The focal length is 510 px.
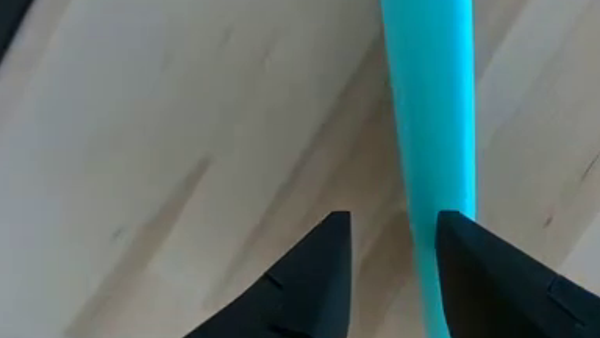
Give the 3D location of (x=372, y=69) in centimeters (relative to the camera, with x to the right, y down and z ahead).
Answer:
(1.7, -2.3, 11.8)

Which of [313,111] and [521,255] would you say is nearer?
[521,255]

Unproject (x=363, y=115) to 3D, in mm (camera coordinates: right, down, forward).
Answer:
(15, -13, 120)

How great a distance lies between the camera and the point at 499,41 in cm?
11.5

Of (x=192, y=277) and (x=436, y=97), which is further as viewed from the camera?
(x=192, y=277)

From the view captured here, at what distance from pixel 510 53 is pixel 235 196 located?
7.4cm

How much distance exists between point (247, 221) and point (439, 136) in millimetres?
51

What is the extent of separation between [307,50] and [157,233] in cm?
5.8

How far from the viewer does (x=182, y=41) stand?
0.399 ft

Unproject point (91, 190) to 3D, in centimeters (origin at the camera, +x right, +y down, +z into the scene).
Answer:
(-5.0, 0.5, 12.9)

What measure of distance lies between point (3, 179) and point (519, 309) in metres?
0.121

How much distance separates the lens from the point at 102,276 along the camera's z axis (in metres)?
0.133

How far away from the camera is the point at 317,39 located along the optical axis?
119mm

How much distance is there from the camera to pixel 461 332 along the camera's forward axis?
0.292 feet

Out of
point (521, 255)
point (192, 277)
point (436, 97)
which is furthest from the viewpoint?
point (192, 277)

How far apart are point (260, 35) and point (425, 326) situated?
0.080 metres

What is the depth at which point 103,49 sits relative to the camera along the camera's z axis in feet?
0.406

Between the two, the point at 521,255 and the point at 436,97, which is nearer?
the point at 521,255

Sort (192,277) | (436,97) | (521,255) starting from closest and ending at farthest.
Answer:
(521,255), (436,97), (192,277)

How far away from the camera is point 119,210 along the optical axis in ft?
0.425

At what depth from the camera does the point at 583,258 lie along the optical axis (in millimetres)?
121

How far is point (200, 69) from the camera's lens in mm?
122
